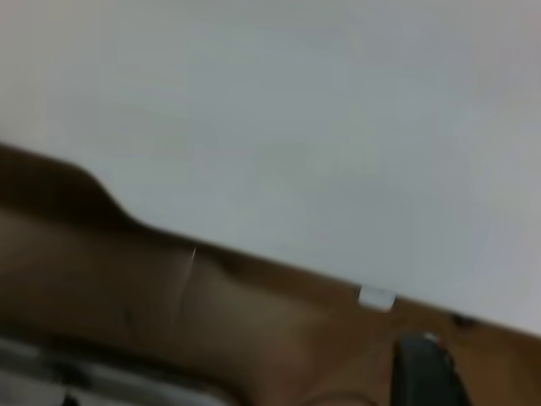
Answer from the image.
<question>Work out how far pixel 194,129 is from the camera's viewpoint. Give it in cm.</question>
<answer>42.1 cm.</answer>
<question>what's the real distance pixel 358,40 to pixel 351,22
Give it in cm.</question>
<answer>1.2 cm.</answer>
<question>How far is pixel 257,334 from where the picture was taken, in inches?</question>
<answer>21.6 in.</answer>
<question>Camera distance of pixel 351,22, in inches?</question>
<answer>16.7 in.</answer>
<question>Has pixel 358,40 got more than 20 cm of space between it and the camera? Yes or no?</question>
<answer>Yes.</answer>
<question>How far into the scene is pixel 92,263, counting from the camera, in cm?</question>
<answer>55.2 cm.</answer>
